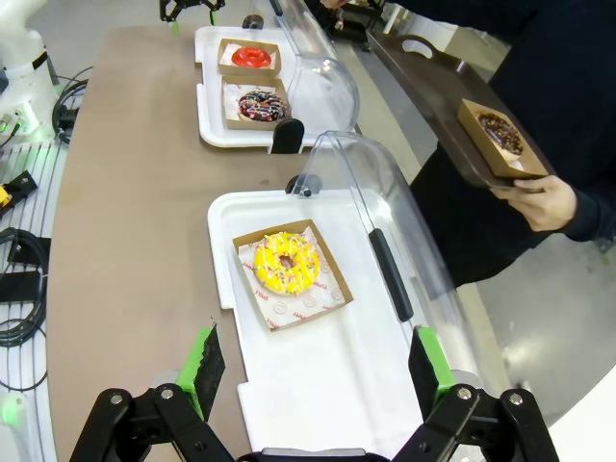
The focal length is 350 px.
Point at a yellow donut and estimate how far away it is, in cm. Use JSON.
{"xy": [285, 259], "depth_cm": 48.5}
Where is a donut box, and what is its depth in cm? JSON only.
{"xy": [229, 47], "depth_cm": 75.3}
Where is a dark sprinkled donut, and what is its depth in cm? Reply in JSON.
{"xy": [260, 105], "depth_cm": 62.4}
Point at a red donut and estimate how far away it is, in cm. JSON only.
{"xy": [246, 57], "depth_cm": 71.7}
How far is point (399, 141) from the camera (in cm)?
225.8
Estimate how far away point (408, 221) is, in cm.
38.9
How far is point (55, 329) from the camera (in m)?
0.368
